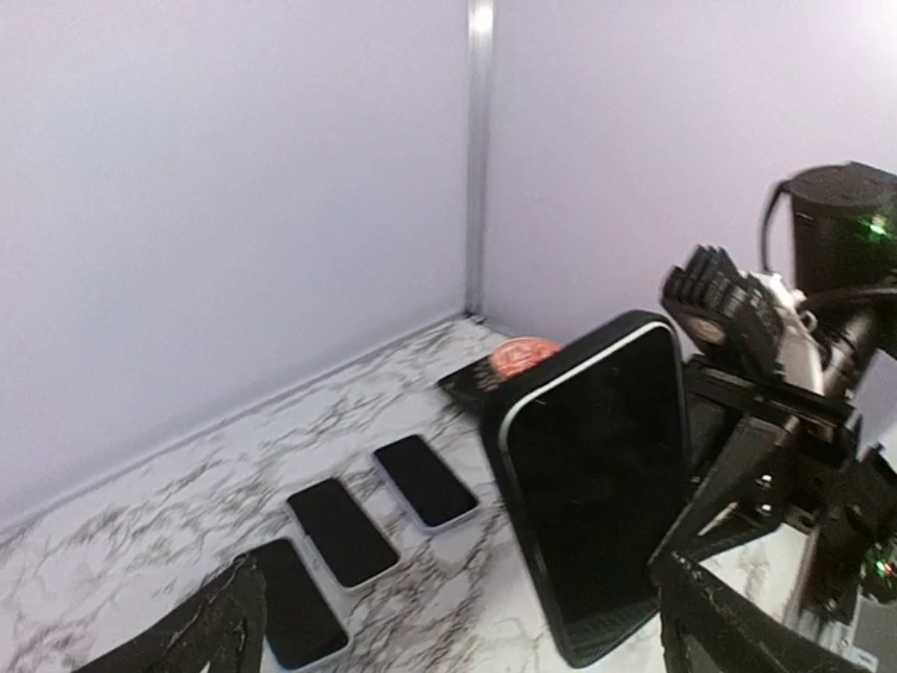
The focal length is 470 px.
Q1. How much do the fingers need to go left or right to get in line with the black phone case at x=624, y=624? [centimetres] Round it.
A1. 8 cm right

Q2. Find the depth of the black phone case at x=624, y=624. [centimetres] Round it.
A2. 18 cm

